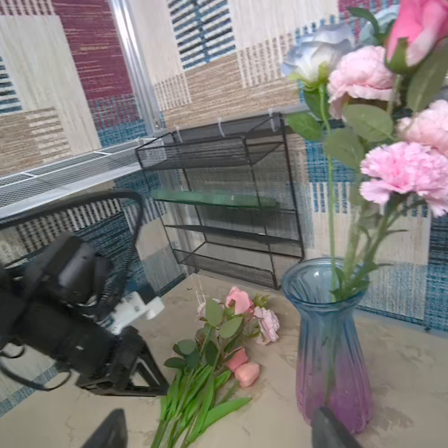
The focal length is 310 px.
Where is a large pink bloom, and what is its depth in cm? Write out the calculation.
Location: (361, 77)
Edge pixels: (348, 53), (365, 98)
Span in the image = √((365 − 348)² + (98 − 53)²) = 48 px
Physical span ≈ 4.9 cm
Distance from the camera = focal length × physical span / span in the image = 310 × 4.9 / 48 = 31.6 cm
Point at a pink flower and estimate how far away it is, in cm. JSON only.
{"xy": [446, 127], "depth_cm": 26.7}
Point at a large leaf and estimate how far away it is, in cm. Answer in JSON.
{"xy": [370, 119], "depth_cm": 29.9}
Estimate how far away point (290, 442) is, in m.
0.446
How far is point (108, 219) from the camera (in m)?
0.803
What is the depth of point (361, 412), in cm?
41.5
